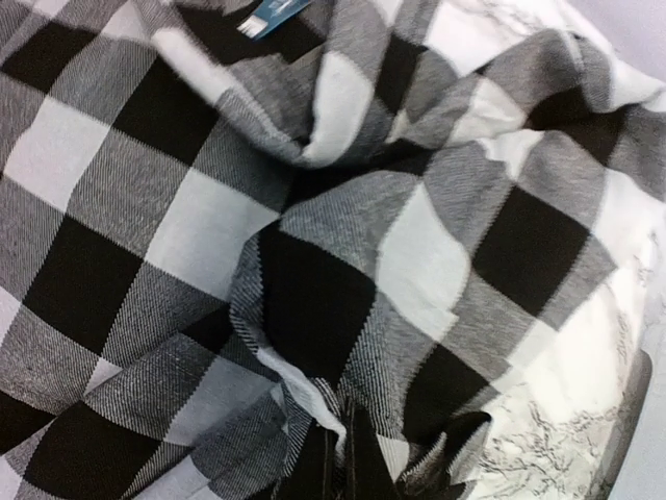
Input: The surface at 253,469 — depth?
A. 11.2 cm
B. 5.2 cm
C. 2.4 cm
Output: A
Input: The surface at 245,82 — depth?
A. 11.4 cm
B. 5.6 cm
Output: A
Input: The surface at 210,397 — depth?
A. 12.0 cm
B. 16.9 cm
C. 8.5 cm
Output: A
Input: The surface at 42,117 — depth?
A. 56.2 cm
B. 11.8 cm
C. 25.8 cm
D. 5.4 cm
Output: B
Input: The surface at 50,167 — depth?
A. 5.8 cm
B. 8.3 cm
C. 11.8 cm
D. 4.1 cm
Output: C
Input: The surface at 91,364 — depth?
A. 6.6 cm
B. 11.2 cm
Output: B
